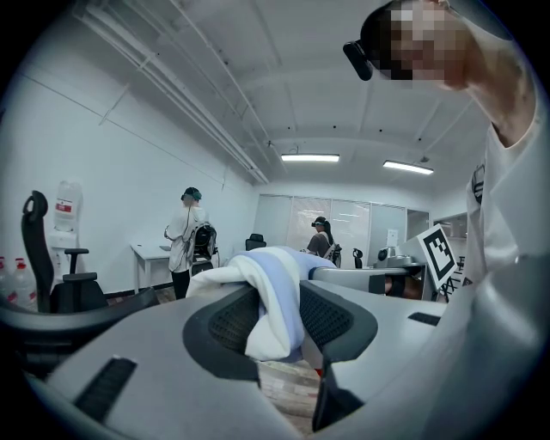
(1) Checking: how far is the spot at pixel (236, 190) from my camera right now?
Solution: Estimated at 319.9 centimeters.
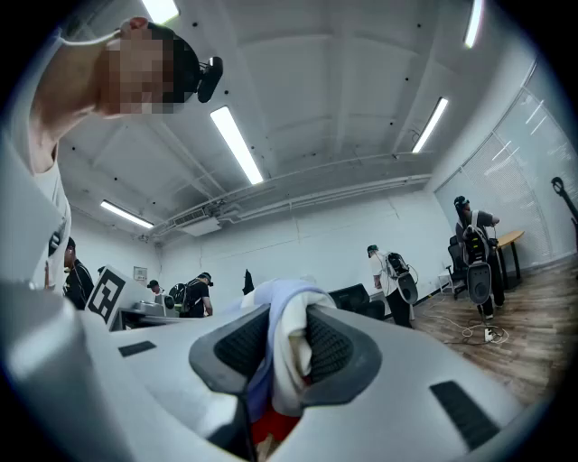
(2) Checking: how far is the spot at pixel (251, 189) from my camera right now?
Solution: Estimated at 275.8 centimeters.
